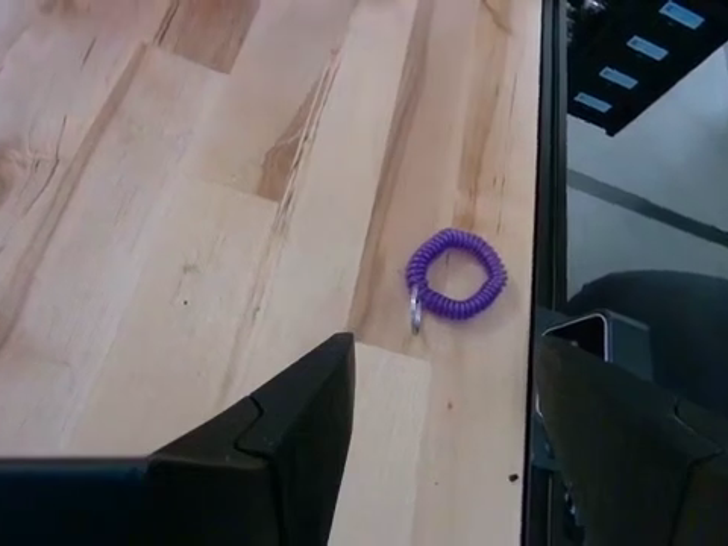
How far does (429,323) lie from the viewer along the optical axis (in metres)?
0.234

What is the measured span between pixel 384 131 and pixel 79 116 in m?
0.145

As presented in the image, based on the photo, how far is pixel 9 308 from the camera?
0.623 feet

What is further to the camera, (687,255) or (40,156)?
(687,255)

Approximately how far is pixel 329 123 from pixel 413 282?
0.098m

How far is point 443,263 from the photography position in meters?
0.249

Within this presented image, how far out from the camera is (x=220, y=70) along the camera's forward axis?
0.257 metres

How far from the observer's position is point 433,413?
0.218 metres

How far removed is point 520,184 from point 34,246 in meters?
0.241

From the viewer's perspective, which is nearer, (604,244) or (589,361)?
(589,361)

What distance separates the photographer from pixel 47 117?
22.2 cm

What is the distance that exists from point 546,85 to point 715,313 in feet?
1.492

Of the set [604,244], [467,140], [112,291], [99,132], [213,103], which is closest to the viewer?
[112,291]

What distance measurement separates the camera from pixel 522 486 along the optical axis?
0.217 m

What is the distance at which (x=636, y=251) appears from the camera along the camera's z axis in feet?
4.736

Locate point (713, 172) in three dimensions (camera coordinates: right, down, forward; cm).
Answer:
(128.7, -37.2, 171.0)

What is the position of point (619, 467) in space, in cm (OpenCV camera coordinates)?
(3.8, 2.9, 7.0)

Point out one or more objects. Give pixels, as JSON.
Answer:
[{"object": "purple coil band", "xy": [458, 281]}]
